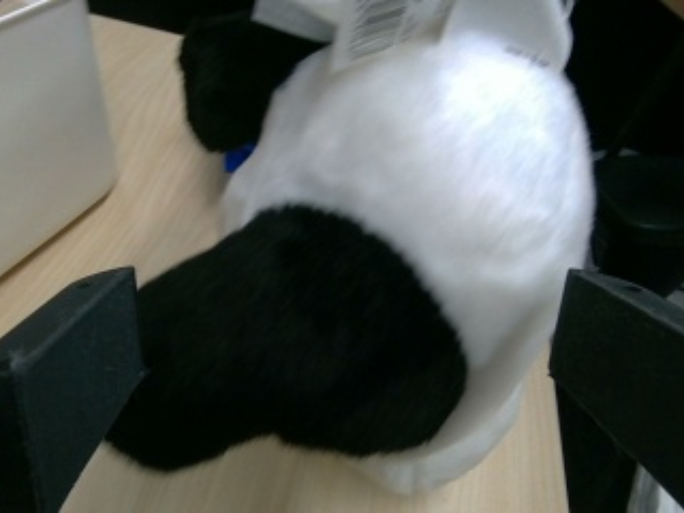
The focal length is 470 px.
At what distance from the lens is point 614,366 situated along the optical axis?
0.09 meters

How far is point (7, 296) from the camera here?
0.27 m

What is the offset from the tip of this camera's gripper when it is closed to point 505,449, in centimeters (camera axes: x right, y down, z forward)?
(9.2, 10.3, 15.7)

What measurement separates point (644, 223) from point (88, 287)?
1.334ft

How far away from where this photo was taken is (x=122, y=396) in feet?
0.27

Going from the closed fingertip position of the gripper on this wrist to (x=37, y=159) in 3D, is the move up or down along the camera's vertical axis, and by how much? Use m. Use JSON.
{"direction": "up", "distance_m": 0.064}

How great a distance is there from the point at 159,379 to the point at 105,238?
0.24m

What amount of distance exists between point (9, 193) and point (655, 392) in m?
0.30

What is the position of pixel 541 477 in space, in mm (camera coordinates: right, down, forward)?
(110, 123, 265)

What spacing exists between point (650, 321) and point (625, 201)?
0.36 m

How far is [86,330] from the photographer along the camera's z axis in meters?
0.07

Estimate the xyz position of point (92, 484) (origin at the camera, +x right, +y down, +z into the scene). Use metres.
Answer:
(-0.122, 0.112, 0.217)

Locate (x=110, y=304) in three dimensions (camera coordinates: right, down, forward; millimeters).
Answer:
(-40, 8, 78)

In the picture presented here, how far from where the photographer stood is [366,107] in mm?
125

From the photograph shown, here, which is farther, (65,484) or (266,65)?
(266,65)

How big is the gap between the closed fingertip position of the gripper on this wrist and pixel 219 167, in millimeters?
292

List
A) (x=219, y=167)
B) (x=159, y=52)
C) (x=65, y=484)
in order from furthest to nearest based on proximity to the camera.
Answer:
1. (x=159, y=52)
2. (x=219, y=167)
3. (x=65, y=484)

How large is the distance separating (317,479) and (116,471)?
0.334 ft

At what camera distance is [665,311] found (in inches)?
3.14

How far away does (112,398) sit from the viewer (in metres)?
0.08

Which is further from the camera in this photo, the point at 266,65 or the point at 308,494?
the point at 308,494

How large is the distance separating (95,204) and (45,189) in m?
0.06

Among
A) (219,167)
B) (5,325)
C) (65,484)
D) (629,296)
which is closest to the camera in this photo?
(65,484)

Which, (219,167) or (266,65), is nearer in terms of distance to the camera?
(266,65)

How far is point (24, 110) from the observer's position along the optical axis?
233mm

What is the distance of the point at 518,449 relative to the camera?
0.895 ft

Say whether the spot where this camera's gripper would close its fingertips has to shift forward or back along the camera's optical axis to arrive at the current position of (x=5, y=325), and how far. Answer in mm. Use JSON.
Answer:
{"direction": "forward", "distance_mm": 143}
